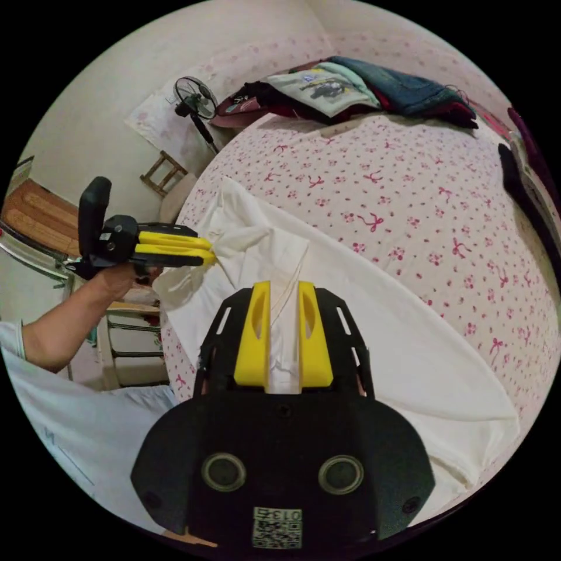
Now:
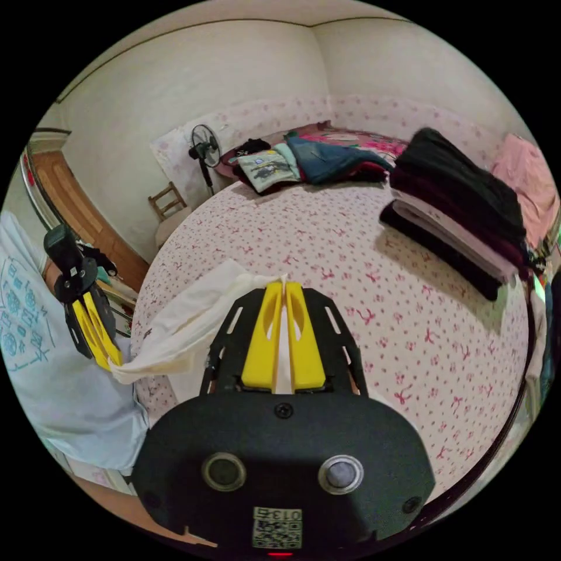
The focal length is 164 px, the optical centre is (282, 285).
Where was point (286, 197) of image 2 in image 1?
[370, 129]
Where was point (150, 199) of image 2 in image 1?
[143, 178]
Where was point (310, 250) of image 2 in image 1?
[471, 229]
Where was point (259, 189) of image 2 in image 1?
[329, 113]
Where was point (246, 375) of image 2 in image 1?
moved
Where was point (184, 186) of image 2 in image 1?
[179, 152]
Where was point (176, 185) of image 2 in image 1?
[169, 153]
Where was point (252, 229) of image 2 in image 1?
[353, 178]
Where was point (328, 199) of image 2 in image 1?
[435, 140]
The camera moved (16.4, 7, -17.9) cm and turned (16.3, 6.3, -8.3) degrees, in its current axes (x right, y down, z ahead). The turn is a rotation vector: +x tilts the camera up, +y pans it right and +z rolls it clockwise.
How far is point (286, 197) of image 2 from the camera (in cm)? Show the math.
Match in image 1: (370, 129)
Lens distortion: too large to triangulate
Depth by eye ≈ 45.8 cm
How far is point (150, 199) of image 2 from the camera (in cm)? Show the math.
Match in image 1: (143, 178)
Lens distortion: too large to triangulate
Depth by eye ≈ 108.7 cm
